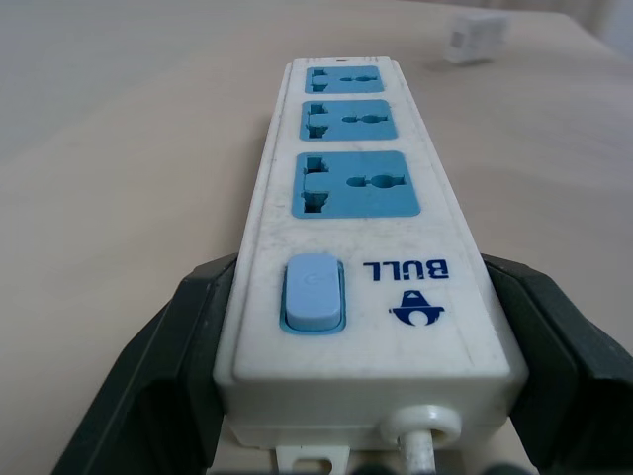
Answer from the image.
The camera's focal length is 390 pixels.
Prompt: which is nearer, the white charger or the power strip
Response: The power strip

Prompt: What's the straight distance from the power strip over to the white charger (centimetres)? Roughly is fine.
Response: ~28 centimeters

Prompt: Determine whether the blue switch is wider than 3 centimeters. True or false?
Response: False

